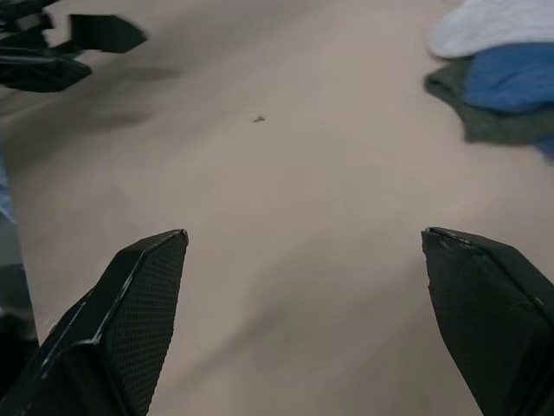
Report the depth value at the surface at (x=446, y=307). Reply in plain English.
Estimated at 8.4 cm.
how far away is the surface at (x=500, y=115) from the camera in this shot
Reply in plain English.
It's roughly 18.8 cm from the lens.
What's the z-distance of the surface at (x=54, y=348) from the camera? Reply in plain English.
The depth is 5.6 cm.
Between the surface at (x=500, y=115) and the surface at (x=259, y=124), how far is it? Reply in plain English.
Approximately 14.9 cm.
